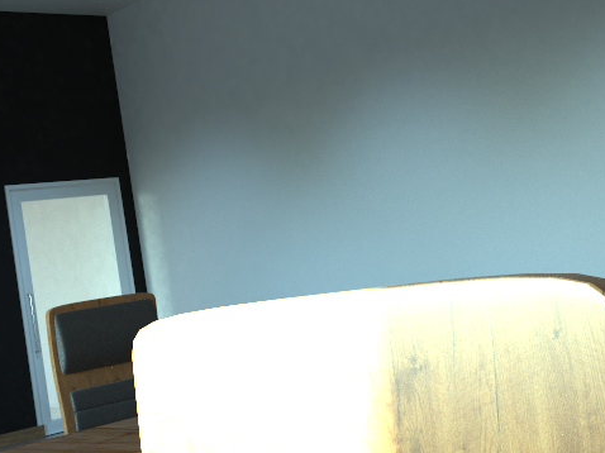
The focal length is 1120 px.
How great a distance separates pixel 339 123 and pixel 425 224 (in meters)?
1.09

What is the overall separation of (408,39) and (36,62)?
366 centimetres

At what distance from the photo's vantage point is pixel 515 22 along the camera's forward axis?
24.2 feet

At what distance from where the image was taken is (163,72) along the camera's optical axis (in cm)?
998

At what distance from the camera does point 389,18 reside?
319 inches

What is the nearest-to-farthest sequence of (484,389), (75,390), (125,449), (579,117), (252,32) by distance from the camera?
(484,389) < (125,449) < (75,390) < (579,117) < (252,32)

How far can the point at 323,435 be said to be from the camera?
26.8 inches

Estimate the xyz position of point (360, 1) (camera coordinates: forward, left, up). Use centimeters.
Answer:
(828, -42, 166)

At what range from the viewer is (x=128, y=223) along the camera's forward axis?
34.1ft

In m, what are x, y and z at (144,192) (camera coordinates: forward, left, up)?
(10.33, 1.46, 0.31)

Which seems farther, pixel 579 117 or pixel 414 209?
pixel 414 209

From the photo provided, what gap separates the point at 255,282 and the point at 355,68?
6.82 feet

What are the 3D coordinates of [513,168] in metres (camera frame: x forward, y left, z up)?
(7.49, -1.39, 0.38)

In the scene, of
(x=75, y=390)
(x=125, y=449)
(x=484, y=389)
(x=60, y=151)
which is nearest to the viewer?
(x=484, y=389)

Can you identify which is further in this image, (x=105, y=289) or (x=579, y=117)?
(x=105, y=289)

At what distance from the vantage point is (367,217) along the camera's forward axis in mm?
8424

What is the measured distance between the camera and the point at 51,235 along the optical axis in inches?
386

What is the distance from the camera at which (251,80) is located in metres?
9.18

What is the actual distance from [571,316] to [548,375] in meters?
0.03

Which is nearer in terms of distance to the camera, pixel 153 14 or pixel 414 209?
pixel 414 209

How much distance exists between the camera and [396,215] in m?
8.22

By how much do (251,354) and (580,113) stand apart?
6.66 m

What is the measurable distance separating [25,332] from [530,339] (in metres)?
9.27
